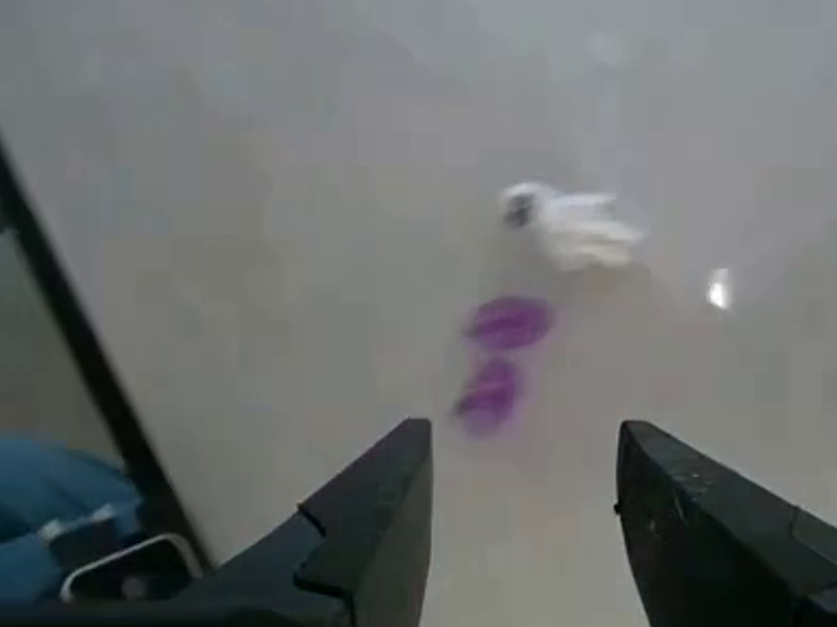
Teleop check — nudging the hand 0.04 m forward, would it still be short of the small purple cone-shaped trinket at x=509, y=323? yes
